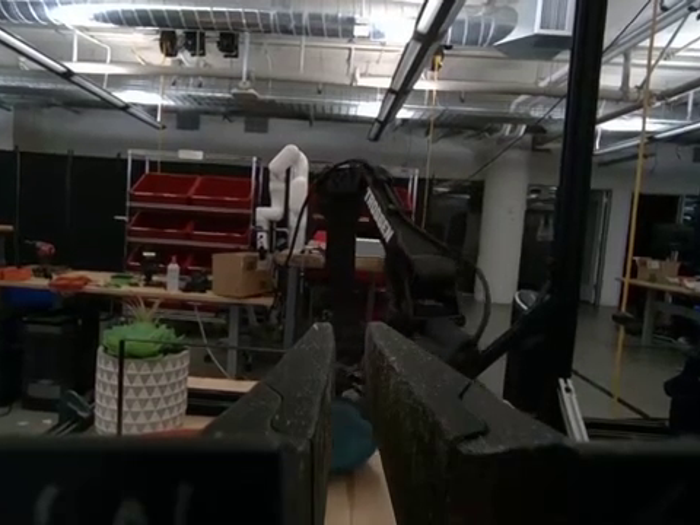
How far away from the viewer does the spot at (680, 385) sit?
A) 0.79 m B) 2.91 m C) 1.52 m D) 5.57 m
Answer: A
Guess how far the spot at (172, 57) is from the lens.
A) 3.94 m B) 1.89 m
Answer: A
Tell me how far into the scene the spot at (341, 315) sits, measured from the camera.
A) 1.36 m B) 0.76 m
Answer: B
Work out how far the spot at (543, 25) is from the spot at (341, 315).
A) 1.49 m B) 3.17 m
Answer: B
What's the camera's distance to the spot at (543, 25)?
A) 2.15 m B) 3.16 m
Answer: B
